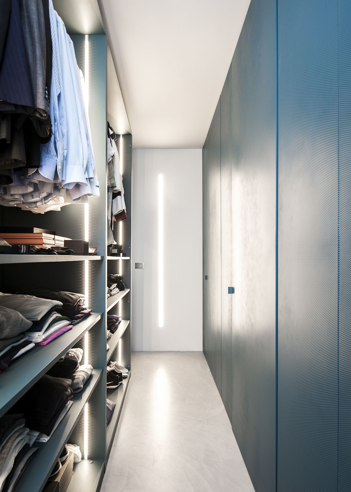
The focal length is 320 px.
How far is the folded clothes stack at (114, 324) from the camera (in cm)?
269.9
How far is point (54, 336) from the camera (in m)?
1.282
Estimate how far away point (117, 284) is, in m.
2.947
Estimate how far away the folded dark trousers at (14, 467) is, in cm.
100.3
